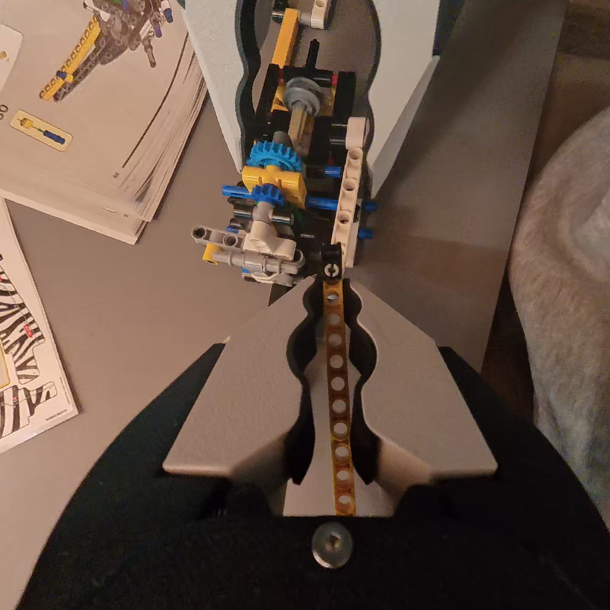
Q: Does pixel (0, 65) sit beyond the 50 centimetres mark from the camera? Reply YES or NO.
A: NO.
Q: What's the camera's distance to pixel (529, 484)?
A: 5.7 centimetres.
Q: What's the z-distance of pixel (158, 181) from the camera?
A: 21.2 centimetres.
